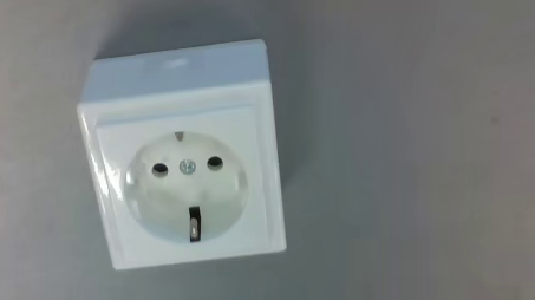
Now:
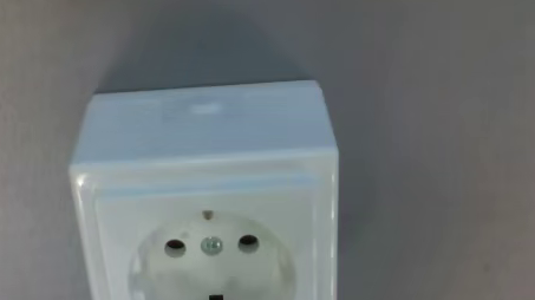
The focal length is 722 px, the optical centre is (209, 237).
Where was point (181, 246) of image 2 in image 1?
[164, 169]
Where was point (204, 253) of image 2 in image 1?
[182, 173]
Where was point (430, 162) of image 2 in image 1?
[357, 99]
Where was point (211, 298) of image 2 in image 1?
[190, 209]
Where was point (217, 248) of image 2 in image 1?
[192, 169]
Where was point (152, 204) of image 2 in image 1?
[138, 130]
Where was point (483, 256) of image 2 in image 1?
[408, 175]
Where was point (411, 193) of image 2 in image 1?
[345, 125]
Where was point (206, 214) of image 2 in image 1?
[178, 135]
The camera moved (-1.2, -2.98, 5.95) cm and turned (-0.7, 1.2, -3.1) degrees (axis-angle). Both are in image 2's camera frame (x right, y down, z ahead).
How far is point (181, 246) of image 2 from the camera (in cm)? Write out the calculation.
Match in image 1: (164, 169)
Lens distortion: small
Corrected for the turn = (164, 169) rotated by (0.7, -1.2, 3.1) degrees = (153, 157)
Shift in y = 157 - 246 = -89 px
Pixels from centre = 157 - 237 = -80 px
Depth = (focal length * move down - pixels from centre * move ahead) / shift = (722 * (-2.98) - (-80) * 5.95) / (-89) = (-2151.56 - (-476)) / (-89) = -1675.56 / (-89) = 18.8 cm
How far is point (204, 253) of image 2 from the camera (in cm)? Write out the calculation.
Match in image 1: (182, 173)
Lens distortion: small
Corrected for the turn = (182, 173) rotated by (0.7, -1.2, 3.1) degrees = (171, 162)
Shift in y = 162 - 253 = -91 px
Pixels from centre = 162 - 237 = -75 px
Depth = (focal length * move down - pixels from centre * move ahead) / shift = (722 * (-2.98) - (-75) * 5.95) / (-91) = (-2151.56 - (-446.25)) / (-91) = -1705.31 / (-91) = 18.7 cm
